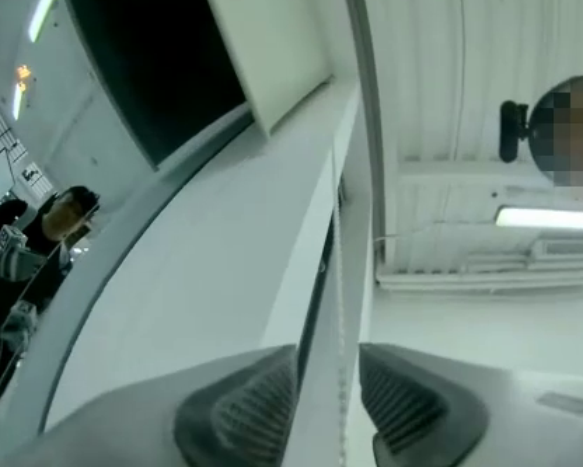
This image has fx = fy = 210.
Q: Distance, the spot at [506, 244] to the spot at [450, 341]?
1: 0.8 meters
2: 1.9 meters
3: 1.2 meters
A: 3
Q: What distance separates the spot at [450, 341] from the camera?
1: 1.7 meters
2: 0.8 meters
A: 1
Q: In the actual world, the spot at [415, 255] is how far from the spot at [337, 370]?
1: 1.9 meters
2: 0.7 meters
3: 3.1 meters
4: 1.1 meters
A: 1
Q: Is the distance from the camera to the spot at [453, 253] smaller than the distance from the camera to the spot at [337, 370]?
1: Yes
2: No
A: 2
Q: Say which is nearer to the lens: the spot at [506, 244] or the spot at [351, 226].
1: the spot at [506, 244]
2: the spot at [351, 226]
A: 2
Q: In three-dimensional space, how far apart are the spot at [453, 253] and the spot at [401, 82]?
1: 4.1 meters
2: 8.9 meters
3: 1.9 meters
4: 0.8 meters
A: 3
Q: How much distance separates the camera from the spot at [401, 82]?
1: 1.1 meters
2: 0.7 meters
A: 1
